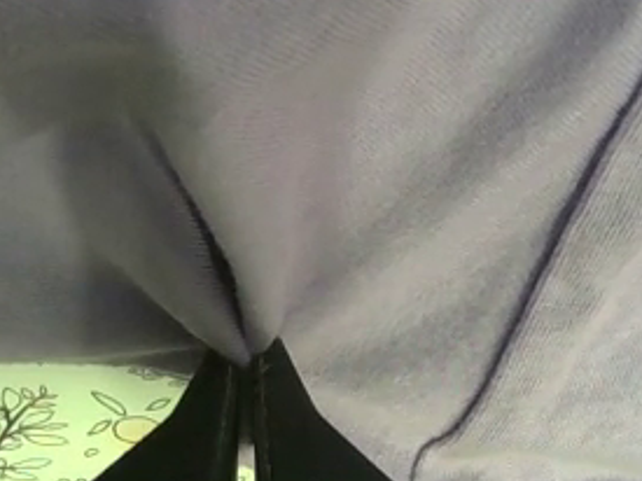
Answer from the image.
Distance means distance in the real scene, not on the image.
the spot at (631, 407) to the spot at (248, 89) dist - 0.098 m
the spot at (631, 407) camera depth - 0.166 m
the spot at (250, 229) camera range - 0.123 m
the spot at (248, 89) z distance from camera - 0.107 m
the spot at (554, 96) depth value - 0.118 m
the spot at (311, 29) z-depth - 0.104 m
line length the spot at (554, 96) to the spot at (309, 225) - 0.036 m
